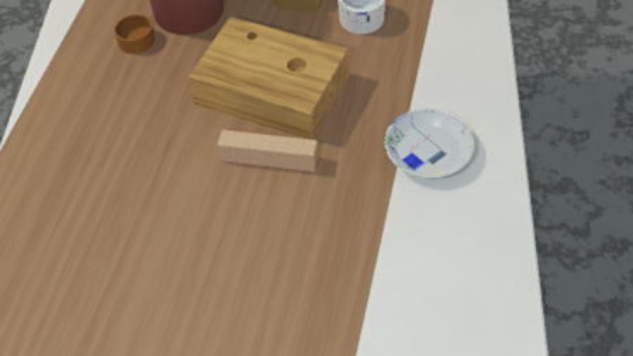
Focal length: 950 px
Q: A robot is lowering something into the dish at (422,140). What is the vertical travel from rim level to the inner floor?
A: Around 1.1 cm
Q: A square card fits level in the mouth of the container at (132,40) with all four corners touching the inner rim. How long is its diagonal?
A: Around 3.8 cm
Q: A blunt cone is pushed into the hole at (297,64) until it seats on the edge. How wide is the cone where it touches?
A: Around 2.0 cm
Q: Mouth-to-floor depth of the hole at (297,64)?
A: Around 1.0 cm
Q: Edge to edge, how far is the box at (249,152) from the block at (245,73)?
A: Around 1.9 cm
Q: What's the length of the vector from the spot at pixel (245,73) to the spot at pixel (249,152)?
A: Around 8.5 cm
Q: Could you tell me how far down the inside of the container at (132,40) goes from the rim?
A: Around 1.5 cm
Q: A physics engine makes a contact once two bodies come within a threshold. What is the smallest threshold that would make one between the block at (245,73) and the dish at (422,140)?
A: Around 6.7 cm
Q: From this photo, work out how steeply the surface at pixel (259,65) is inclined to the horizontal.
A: Around 0°
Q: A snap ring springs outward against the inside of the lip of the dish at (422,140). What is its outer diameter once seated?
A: Around 7.9 cm
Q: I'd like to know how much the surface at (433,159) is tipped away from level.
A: Around 0°
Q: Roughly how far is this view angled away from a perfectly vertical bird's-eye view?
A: Around 37°
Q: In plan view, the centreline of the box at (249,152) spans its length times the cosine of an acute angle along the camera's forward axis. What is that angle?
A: Around 76°
